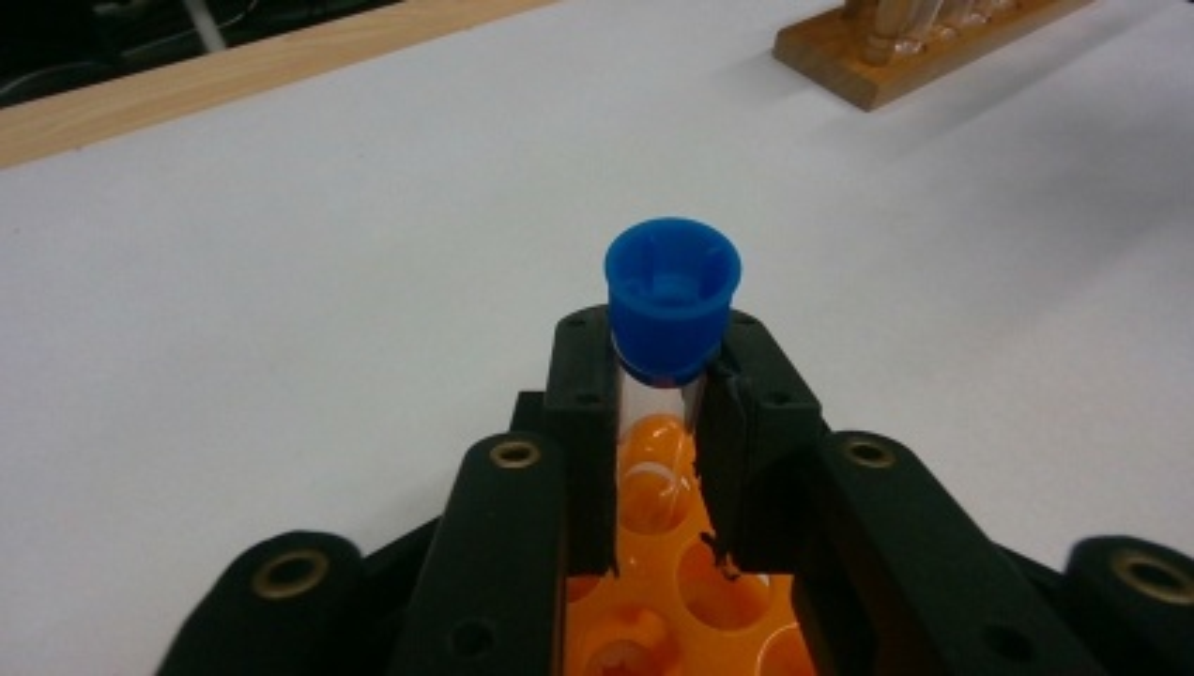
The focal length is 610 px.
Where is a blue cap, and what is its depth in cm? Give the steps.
Location: (674, 266)
Endpoints: (609, 301), (730, 301)
Apparent size = 730 - 609 = 121 px
Real size ≈ 1.3 cm
Distance from the camera = focal length · real size / apparent size = 610 · 1.3 / 121 = 6.6 cm
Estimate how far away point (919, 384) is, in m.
0.207
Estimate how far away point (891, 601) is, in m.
0.051
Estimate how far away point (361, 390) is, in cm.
20.0
